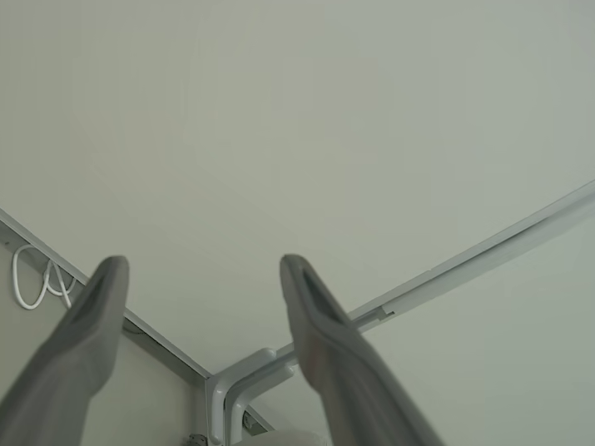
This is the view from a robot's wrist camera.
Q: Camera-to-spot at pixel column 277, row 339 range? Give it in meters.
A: 0.908 metres.
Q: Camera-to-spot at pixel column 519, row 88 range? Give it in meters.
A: 0.703 metres.
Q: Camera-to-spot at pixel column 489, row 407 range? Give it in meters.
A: 1.143 metres.
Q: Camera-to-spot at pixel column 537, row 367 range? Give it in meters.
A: 1.079 metres.
